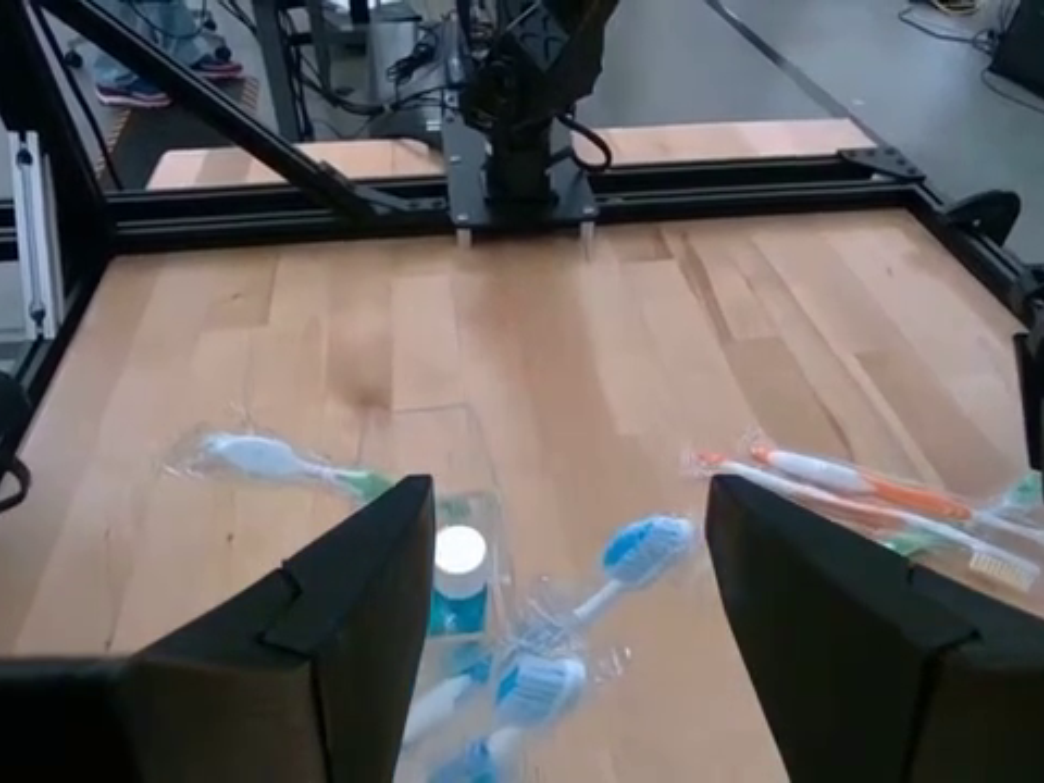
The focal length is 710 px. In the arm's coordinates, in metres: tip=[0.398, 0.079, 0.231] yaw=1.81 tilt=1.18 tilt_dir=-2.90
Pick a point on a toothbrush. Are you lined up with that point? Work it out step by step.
Toothbrush: pixel (544, 681)
Where the gripper would land if lowered vertically: (565, 691)
Error right in the image ≈ -0.005 m
Error up in the image ≈ 0.002 m
Image right, in the arm's axes = (cos(yaw), sin(yaw)) = (cos(1.81), sin(1.81)) = (-0.237, 0.972)
Image up, in the arm's axes = (-sin(yaw), cos(yaw)) = (-0.972, -0.237)
Move = error right · image right + error up · image up = -0.005 · (-0.237, 0.972) + 0.002 · (-0.972, -0.237) = (-0.001, -0.005) m
Target = tip + move = (0.398, 0.079) + (-0.001, -0.005) = (0.397, 0.074) m
Length of the move = √((-0.001)² + (-0.005)²) = 0.005 m
Lined up (within 0.02 m)? 0.005 < 0.02, so yes
